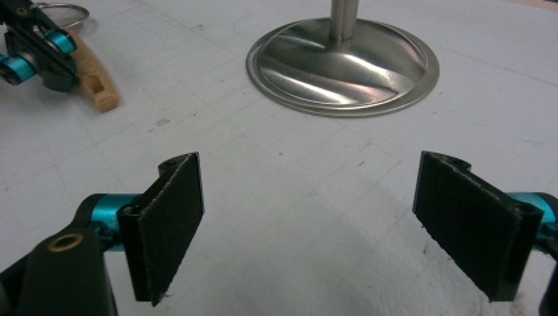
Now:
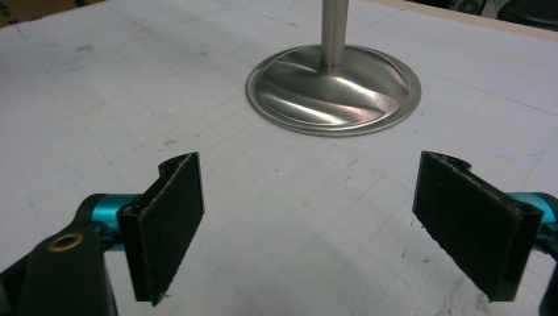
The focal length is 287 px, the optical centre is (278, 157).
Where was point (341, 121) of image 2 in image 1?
[351, 101]
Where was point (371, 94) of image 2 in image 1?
[384, 72]
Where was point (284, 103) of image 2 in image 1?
[289, 80]
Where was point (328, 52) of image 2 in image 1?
[338, 23]
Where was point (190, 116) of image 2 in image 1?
[185, 93]
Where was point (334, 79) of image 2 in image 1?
[344, 56]
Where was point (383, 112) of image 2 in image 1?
[397, 92]
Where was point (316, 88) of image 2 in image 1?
[323, 65]
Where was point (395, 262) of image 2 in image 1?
[416, 259]
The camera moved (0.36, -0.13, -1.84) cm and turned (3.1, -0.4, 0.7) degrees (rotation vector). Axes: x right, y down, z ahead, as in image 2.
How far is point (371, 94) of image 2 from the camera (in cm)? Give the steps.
Match in image 1: (384, 72)
Lens distortion: small
Corrected for the turn = (384, 72) rotated by (-3.1, 0.4, -0.7) degrees = (384, 87)
Disparity in x = 384 - 371 = 13 px
Pixels from centre = 384 - 278 = 106 px
Depth = (focal length × move right - pixels from centre × move ahead) / disparity = (287 × 0.36 - 106 × (-1.84)) / 13 = (103.32 - (-195.04)) / 13 = 298.36 / 13 = 23.0 cm
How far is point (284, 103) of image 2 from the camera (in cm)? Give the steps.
Match in image 1: (289, 80)
Lens distortion: small
Corrected for the turn = (289, 80) rotated by (-3.1, 0.4, -0.7) degrees = (290, 96)
Disparity in y = 96 - 103 = -7 px, too small to triangulate
Depth ≈ 22.5 cm
